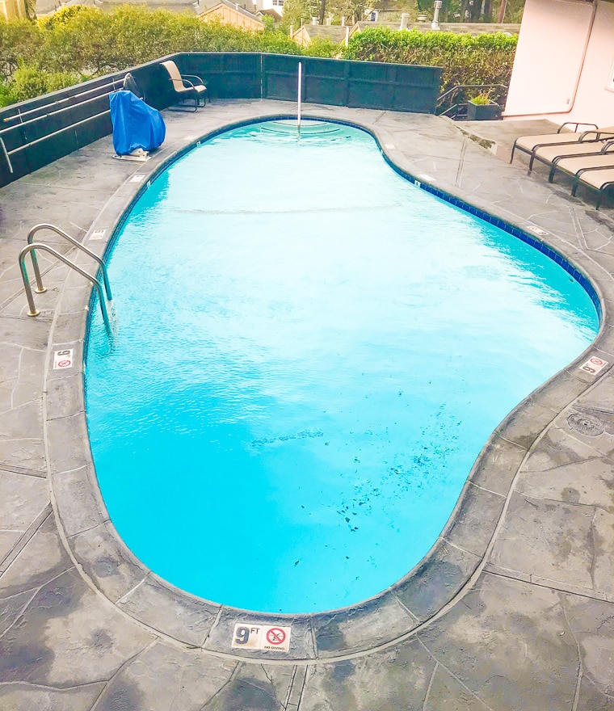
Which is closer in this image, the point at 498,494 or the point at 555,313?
the point at 498,494

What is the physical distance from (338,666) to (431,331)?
4.85 meters

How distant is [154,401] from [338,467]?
209cm

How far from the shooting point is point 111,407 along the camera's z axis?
5.91m

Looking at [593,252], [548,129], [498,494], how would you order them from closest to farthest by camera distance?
1. [498,494]
2. [593,252]
3. [548,129]

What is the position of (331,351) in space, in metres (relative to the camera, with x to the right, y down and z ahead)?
(0.31, -0.06, 7.11)

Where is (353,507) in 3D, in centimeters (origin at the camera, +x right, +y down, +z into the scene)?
(41, 136, 510)

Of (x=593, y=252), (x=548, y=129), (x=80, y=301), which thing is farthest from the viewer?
(x=548, y=129)

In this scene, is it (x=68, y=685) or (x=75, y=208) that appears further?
(x=75, y=208)

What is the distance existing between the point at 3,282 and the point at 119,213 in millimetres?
2673

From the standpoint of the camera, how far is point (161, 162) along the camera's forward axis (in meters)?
11.6

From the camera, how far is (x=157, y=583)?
3.88 meters

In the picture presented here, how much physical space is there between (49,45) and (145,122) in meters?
15.3

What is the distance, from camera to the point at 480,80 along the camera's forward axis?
18875 millimetres

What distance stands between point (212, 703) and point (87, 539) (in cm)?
153

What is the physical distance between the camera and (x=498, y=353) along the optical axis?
7152mm

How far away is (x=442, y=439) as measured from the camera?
5836 mm

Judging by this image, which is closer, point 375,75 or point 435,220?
point 435,220

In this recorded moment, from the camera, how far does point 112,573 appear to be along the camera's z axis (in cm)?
389

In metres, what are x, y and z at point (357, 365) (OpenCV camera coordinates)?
(0.61, 0.12, 6.90)

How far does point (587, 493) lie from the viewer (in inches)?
180

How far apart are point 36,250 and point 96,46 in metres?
18.1

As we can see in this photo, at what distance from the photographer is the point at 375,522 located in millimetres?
4957
